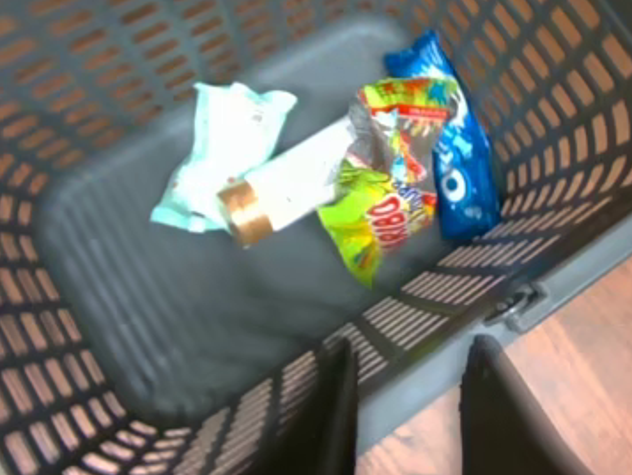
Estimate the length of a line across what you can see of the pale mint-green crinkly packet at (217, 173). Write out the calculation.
Physical size ≈ 12.2 cm
Endpoints: (197, 231), (248, 90)
Size in the image = √((248 − 197)² + (231 − 90)²) = 150 px
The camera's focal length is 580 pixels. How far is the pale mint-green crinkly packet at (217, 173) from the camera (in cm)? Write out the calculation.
Distance = focal length × physical size / size in the image = 580 × 12.2 / 150 = 47.2 cm
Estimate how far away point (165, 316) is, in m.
0.455
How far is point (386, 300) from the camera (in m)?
0.445
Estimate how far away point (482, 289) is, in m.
0.290
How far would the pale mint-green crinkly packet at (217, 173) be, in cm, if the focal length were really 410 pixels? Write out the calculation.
Distance = focal length × physical size / size in the image = 410 × 12.2 / 150 = 33.3 cm
